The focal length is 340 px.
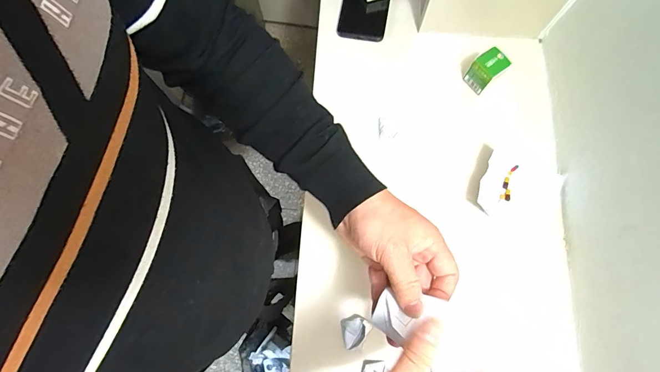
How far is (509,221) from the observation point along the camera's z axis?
1.637 feet

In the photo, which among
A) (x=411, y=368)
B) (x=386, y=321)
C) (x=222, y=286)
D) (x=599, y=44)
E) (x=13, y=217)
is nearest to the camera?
(x=13, y=217)

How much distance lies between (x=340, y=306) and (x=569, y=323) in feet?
1.020

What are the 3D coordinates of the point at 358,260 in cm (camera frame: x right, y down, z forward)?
(3.9, 10.5, 48.2)

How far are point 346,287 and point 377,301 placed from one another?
0.169 metres

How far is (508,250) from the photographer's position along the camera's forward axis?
0.495 metres

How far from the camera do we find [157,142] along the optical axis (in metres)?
0.273

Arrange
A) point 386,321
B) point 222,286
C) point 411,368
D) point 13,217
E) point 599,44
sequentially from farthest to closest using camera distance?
point 599,44 > point 386,321 > point 222,286 > point 411,368 > point 13,217

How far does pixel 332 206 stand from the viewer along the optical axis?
0.329 m

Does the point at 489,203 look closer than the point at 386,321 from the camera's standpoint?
No

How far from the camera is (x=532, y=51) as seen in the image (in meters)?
0.571

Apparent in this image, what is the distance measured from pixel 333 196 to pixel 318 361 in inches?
9.89

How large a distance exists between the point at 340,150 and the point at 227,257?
0.135 metres

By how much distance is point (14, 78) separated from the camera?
14.3 centimetres

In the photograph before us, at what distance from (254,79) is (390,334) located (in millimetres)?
254

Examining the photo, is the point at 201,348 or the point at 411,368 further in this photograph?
the point at 201,348

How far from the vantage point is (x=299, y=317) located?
469mm

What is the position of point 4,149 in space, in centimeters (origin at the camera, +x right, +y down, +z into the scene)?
(-13.6, -1.5, 14.3)

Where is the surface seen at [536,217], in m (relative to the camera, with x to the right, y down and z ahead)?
(0.294, 0.045, 0.488)

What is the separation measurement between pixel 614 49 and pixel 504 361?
0.442m

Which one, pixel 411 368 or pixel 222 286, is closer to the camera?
pixel 411 368

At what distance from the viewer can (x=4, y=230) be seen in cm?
14.5

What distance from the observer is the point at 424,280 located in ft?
1.039
